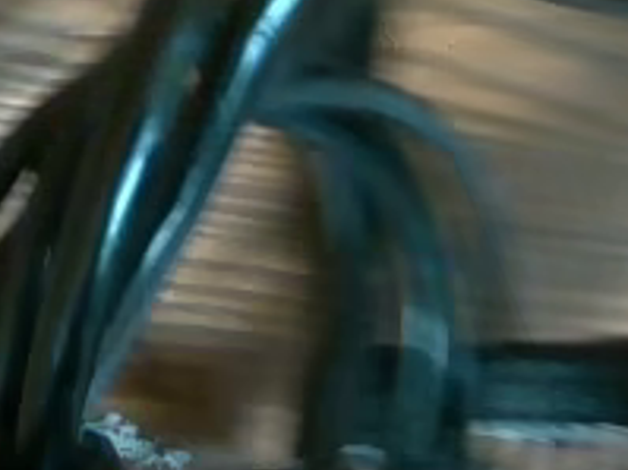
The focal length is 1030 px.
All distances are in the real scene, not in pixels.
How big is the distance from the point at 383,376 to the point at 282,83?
58mm

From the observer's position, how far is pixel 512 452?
178mm

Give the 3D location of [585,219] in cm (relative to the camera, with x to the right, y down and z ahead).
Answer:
(4.9, -0.4, 21.0)

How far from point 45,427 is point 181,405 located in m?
0.089

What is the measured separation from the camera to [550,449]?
177 mm

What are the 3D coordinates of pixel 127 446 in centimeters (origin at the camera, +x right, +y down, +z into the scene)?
(-3.2, 3.6, 17.6)

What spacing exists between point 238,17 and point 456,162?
0.079 metres

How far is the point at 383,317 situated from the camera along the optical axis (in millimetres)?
175

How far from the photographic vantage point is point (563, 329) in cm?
22.3

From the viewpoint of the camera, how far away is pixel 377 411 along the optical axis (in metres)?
0.181

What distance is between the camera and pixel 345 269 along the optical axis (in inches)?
7.01

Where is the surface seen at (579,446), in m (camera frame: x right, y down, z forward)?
(0.039, 0.032, 0.176)

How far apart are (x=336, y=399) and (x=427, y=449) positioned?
0.016 meters

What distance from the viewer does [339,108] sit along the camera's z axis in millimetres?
155

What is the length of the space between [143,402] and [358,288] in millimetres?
40

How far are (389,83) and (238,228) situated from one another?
0.107ft

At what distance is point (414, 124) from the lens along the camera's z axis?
17.1 centimetres

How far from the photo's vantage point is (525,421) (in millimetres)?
178
